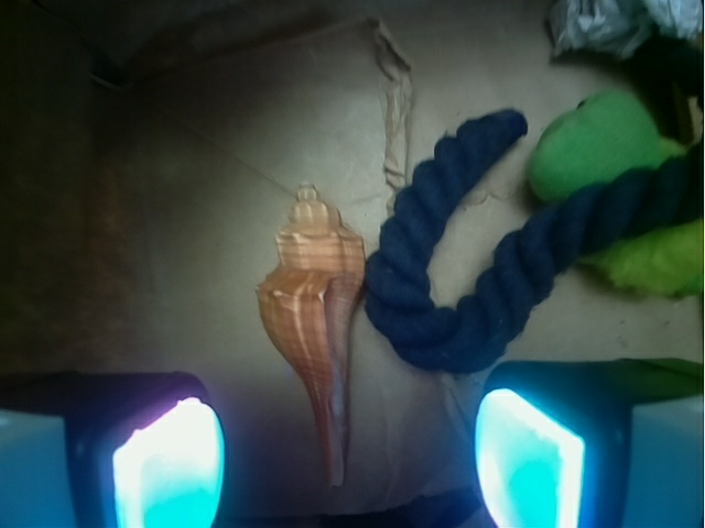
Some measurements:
Prompt: Is the orange-tan spiral shell at [313, 312] less than 54 mm from the camera?
Response: No.

Prompt: How far is the orange-tan spiral shell at [313, 312] located from the green soft toy at [600, 153] in millimetres? Roughly is fine.
Response: Approximately 88 mm.

Prompt: What distance is the green soft toy at [600, 153] from the camera at in millimetres? Roughly is fine.
Response: Approximately 90 mm.

Prompt: Let me know the depth of the surface at [404, 433]. (Unit: millimetres) Roughly is fine.
Response: Approximately 117 mm.

Prompt: distance from the surface at [404, 433] to the surface at [447, 168] in millimetres? Roughly is fine.
Response: Approximately 86 mm.

Prompt: Looking at this photo, what's the depth of the surface at [620, 281] in millimetres? Roughly is fine.
Response: Approximately 104 mm.

